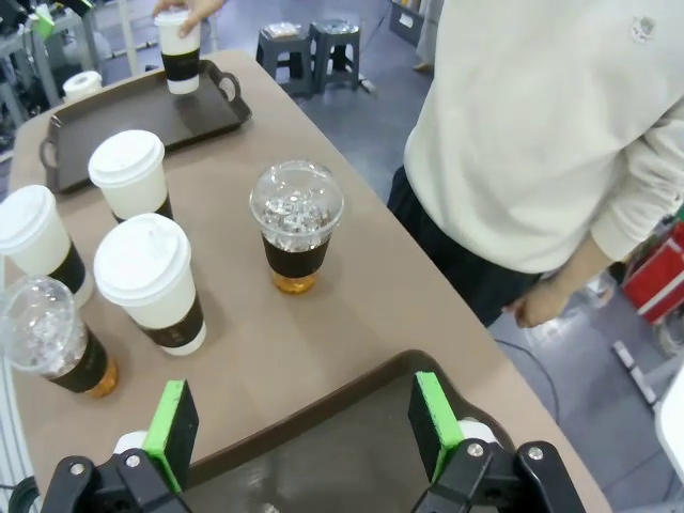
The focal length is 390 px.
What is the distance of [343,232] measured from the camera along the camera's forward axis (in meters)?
0.540

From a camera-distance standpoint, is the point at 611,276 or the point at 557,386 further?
the point at 611,276

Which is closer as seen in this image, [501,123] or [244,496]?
[244,496]

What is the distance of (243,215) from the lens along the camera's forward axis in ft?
1.772

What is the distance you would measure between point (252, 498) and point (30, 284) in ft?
0.962

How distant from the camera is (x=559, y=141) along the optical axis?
39.4 cm

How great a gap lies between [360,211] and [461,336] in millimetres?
232

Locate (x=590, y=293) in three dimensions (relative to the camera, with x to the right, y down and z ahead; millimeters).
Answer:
(1211, 129, 1617)

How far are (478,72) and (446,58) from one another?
58 mm

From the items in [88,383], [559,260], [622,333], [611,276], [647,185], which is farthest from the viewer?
[611,276]

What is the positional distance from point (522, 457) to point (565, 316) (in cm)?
181.1

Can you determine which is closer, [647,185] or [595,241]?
[647,185]

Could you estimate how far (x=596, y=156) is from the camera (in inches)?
14.82

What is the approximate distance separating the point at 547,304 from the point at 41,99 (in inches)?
112.47

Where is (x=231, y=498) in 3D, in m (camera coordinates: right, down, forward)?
(-0.112, 0.235, 0.332)

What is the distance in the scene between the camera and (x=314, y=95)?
88.40 inches

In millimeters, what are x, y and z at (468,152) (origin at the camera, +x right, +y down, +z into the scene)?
(175, -159, 501)

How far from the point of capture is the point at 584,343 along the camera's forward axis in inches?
59.58

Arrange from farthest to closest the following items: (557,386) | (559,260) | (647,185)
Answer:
(557,386)
(559,260)
(647,185)

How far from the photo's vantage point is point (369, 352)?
44.5 centimetres

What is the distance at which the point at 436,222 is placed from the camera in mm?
621

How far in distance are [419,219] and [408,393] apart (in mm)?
350

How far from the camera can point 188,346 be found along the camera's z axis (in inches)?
15.94
